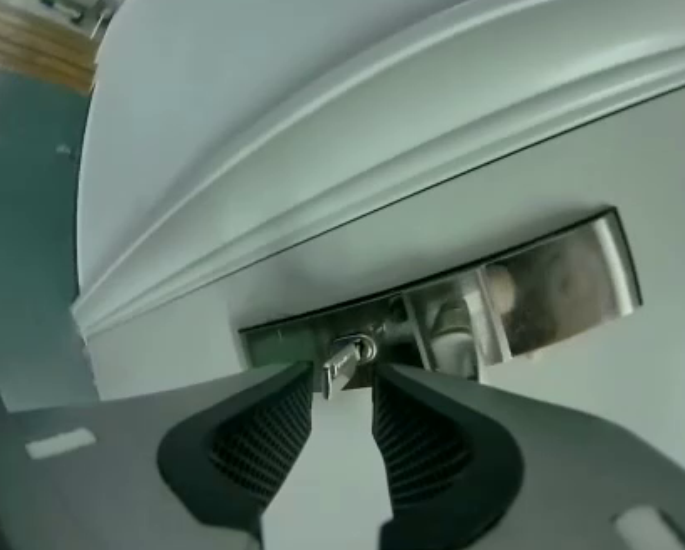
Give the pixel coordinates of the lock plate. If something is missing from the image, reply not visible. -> (556, 282)
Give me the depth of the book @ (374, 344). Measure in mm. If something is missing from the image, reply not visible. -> not visible
